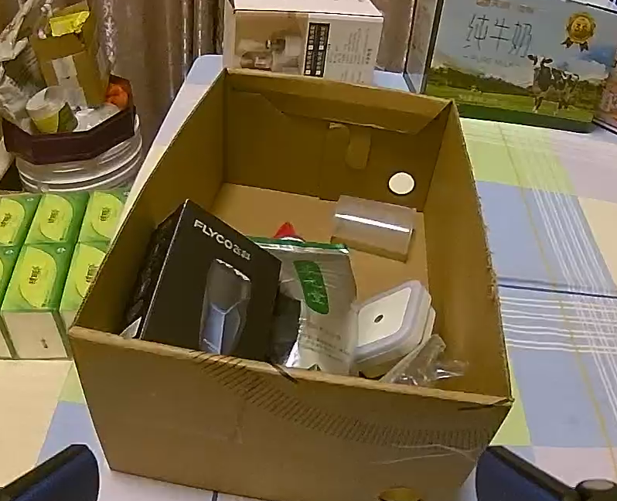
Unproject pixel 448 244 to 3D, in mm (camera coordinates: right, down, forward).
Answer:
(106, -6, 429)

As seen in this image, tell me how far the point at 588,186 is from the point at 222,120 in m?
0.453

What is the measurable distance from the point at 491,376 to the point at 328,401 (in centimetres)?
8.7

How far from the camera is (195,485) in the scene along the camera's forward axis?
31.9cm

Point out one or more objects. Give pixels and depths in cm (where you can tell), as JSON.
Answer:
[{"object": "white square container", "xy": [393, 318], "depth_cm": 38.5}, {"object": "clear plastic case", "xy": [372, 226]}, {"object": "white box", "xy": [303, 32], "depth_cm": 65.3}, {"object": "green label", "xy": [319, 302], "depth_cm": 37.3}, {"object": "open cardboard box", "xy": [288, 430], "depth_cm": 27.0}, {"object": "black FLYCO shaver box", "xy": [206, 283], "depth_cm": 32.8}]

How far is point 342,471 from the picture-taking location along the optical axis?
0.949 ft

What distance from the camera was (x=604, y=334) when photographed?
46.9cm

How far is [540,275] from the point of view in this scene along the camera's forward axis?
52.2cm

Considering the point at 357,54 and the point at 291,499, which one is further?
the point at 357,54

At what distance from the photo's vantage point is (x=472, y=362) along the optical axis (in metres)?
0.309

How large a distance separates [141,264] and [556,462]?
0.313 metres

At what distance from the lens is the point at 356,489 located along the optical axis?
0.299 meters

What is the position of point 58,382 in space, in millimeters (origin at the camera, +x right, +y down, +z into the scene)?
(-322, 165, 677)

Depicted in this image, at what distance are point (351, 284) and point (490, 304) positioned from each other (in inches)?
5.26

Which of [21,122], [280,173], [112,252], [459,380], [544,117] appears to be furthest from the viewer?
[21,122]

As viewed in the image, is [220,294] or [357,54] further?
[357,54]

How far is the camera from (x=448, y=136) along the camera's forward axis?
0.485 m

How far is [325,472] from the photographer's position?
29.1 centimetres
